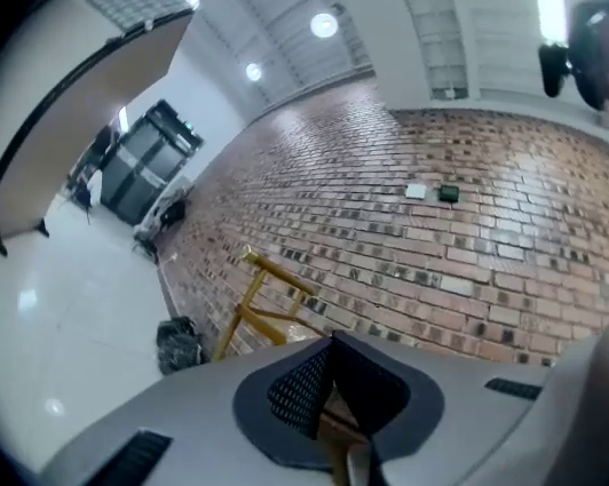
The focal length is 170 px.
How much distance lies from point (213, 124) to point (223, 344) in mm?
6085

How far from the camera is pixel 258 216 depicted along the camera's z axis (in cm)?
131.6

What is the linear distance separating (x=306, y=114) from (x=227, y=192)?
1692mm

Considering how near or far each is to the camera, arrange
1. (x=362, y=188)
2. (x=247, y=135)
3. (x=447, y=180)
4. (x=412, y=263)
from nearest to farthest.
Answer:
(x=412, y=263) → (x=447, y=180) → (x=362, y=188) → (x=247, y=135)

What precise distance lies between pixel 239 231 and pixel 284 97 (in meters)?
5.11

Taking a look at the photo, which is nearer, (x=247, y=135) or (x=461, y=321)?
(x=461, y=321)

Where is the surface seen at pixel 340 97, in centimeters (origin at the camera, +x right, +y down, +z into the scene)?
(47.7, -224.1, 216.9)

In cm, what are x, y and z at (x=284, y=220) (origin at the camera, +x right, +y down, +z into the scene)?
(-13.0, -14.8, 111.5)

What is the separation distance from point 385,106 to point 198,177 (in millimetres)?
4674

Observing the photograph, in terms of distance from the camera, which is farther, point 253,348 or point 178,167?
point 178,167

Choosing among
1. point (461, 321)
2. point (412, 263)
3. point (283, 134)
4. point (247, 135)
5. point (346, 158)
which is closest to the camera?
point (461, 321)

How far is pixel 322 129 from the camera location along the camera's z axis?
167.3 cm

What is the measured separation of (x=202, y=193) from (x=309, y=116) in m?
2.19

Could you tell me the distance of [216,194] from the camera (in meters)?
2.27

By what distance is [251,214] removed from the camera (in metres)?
1.40

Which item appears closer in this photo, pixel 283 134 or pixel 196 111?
pixel 283 134

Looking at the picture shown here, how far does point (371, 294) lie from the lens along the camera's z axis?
0.59 metres

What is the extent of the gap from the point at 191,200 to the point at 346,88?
11.462ft

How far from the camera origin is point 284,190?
1328 millimetres

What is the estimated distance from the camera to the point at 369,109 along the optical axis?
1465mm

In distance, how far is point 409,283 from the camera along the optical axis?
0.54m

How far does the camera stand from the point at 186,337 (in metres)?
0.78

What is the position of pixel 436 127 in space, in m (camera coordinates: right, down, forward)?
(0.876, -0.820, 0.854)
